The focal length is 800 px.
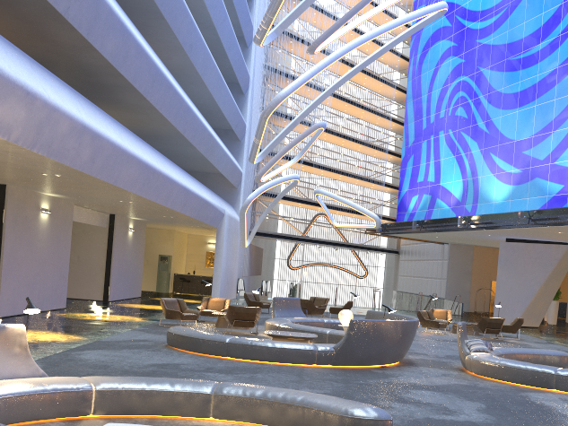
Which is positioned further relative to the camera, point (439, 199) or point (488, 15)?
point (439, 199)

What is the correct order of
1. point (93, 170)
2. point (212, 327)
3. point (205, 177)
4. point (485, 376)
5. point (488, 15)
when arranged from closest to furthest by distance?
point (485, 376)
point (93, 170)
point (212, 327)
point (488, 15)
point (205, 177)

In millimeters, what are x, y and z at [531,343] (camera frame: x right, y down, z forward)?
(8347, 4373, 26267)

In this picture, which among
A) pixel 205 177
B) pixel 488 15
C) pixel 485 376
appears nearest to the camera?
pixel 485 376

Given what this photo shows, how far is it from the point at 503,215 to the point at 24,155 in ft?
70.7

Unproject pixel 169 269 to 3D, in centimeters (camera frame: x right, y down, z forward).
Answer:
(-622, 308, 4329)

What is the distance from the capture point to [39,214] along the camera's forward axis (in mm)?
23014

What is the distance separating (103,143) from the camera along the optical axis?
16401mm

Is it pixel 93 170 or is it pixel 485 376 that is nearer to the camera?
pixel 485 376

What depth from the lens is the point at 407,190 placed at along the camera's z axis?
44.8m

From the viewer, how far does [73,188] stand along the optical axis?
2060cm

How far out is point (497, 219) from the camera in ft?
104

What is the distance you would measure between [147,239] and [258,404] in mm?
35738

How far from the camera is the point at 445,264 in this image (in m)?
50.7

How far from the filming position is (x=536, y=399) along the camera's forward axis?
42.6 ft

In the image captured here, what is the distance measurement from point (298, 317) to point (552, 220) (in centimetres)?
1142

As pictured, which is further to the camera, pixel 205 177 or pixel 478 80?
pixel 205 177

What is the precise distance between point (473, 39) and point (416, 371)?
26.8 meters

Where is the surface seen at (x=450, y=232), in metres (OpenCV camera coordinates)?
(8.19, 0.97, 38.79)

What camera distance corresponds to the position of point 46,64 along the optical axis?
70.9 feet

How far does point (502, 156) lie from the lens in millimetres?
34893

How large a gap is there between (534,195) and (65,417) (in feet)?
87.7

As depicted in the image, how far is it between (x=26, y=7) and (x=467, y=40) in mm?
27255
